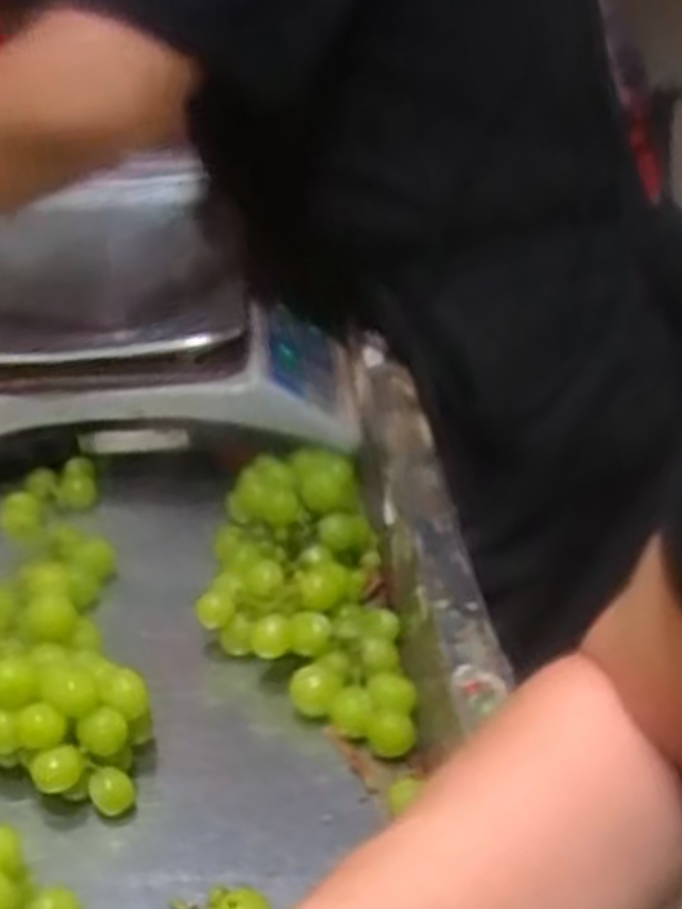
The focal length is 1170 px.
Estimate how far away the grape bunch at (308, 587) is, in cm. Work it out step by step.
Edges: (302, 448), (387, 763)
Actual size ≈ 20.1 cm
Apparent size = sqrt((387 - 302)^2 + (763 - 448)^2) = 326 px
Distance from the camera = focal length * actual size / apparent size = 1170 * 20.1 / 326 = 72.1 cm
